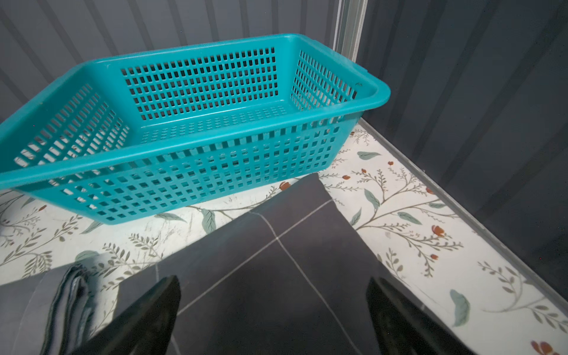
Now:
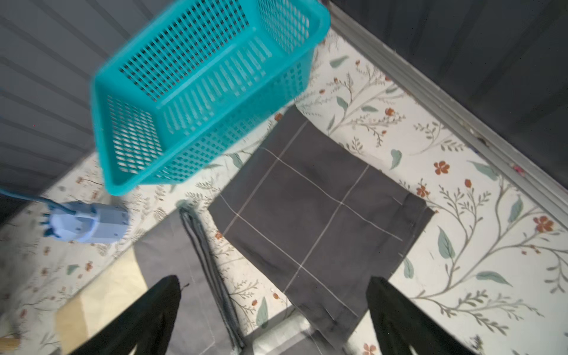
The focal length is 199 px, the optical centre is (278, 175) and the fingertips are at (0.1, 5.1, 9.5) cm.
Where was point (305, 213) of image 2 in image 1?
out of view
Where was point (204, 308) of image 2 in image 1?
out of view
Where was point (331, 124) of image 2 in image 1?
[356, 219]
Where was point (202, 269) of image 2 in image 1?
out of view
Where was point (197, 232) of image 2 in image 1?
[72, 326]
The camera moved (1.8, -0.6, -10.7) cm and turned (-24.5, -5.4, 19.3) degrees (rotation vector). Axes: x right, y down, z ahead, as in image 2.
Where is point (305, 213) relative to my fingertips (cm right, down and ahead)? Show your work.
Same point in image 1: out of view, so can't triangulate
Depth ~ 27.0 cm
Right of the camera ~ 3.7 cm
Down from the camera ~ 4.8 cm
Offset = (right, down, depth) - fingertips = (3.7, 4.8, 27.0) - (0.1, 5.1, 9.5) = (3.6, -0.3, 17.5) cm
Would closing now pinch that exact spot? no
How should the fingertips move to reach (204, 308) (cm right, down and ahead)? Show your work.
Same point in image 1: out of view, so can't triangulate
Depth ~ 26.1 cm
Right of the camera ~ -9.7 cm
Down from the camera ~ 16.2 cm
Offset = (right, down, depth) - fingertips = (-9.7, 16.2, 26.1) - (0.1, 5.1, 9.5) = (-9.8, 11.1, 16.6) cm
Would closing now pinch that exact spot? no
